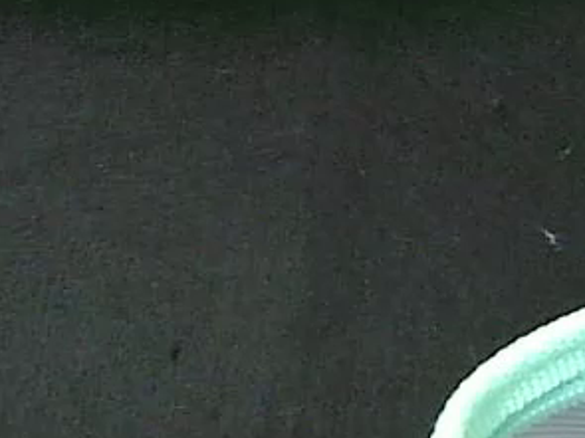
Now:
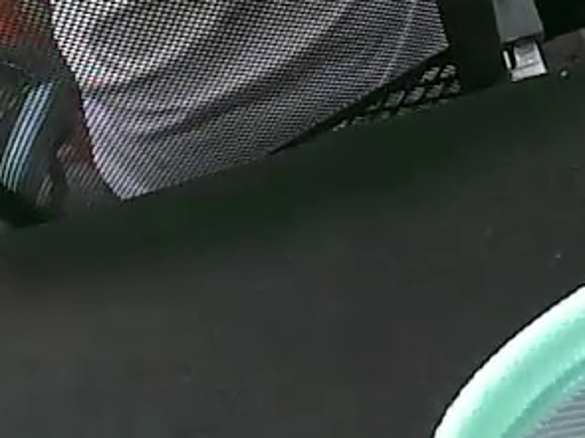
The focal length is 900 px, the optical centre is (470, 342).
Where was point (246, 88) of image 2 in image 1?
out of view
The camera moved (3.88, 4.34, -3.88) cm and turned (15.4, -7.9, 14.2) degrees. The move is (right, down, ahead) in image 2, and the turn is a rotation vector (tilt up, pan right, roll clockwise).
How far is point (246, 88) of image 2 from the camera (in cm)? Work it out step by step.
Same point in image 1: out of view, so can't triangulate
Depth: about 60.1 cm
